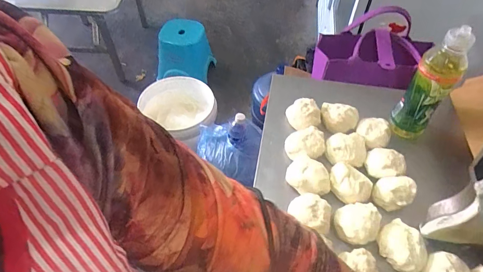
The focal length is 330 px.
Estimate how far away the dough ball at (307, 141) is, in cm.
62.3
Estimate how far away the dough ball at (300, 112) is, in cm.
66.3
